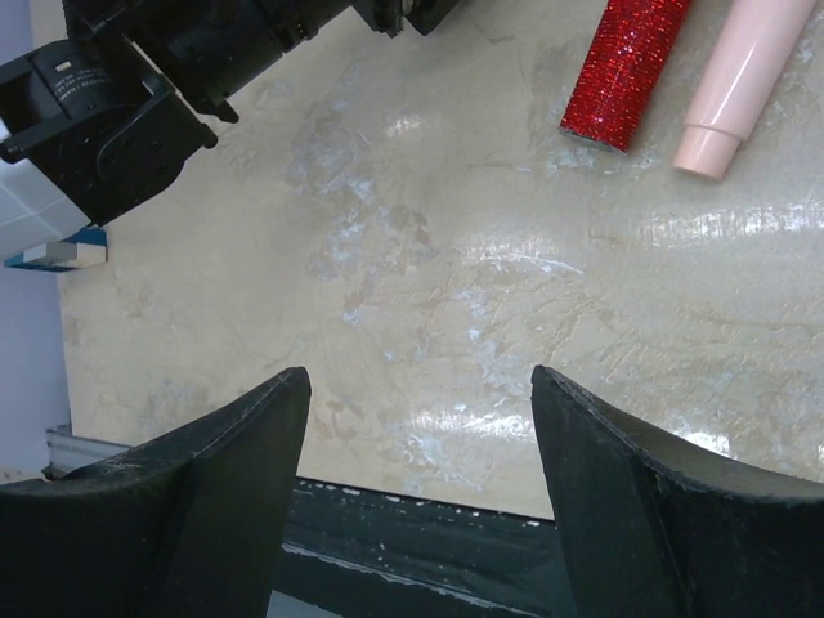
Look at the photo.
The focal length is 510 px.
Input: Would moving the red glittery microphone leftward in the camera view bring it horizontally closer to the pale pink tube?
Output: no
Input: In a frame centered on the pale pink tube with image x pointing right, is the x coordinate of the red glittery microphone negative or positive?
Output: negative
